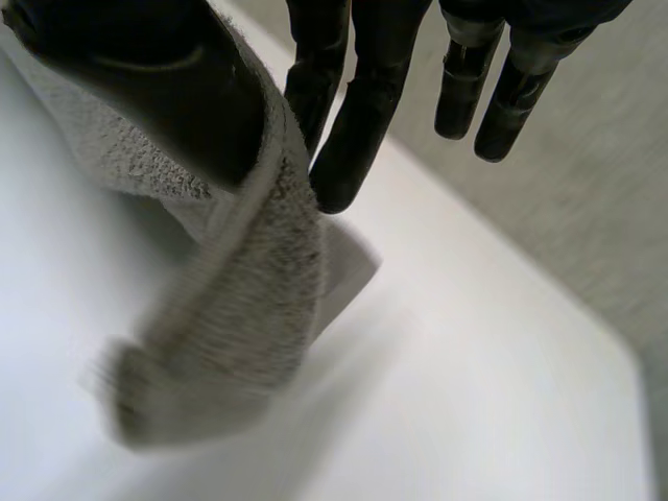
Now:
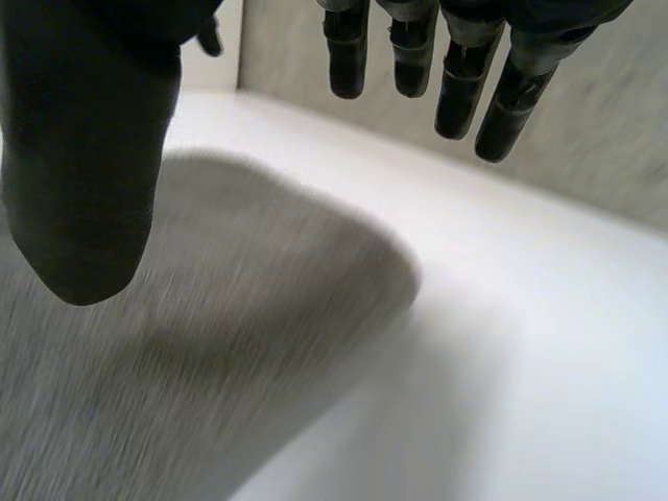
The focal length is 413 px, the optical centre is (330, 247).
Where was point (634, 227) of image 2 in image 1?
[428, 173]
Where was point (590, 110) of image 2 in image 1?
[425, 73]
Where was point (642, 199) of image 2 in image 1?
[438, 155]
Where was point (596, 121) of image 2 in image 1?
[427, 84]
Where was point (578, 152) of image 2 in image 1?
[410, 105]
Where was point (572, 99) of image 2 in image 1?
[417, 60]
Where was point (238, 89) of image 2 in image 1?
out of view
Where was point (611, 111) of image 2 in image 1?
[438, 79]
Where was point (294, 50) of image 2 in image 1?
out of view
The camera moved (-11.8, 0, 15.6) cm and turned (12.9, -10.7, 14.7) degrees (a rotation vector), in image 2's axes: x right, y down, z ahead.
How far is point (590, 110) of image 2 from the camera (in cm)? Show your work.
Match in image 1: (425, 73)
Lens distortion: small
With the camera's turn undone = (425, 73) rotated by (-12.9, 10.7, -14.7) degrees = (464, 141)
Parallax in x = 464 - 590 = -126 px
Pixels from centre = 464 - 330 = 134 px
Depth = (focal length · move right - pixels from centre · move ahead) / parallax = (413 · (-11.8) - 134 · 15.6) / (-126) = (-4873.4 - 2090.4) / (-126) = -6963.8 / (-126) = 55.3 cm
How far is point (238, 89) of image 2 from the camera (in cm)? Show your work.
Match in image 1: out of view, so can't triangulate
Depth by eye ≈ 92.1 cm
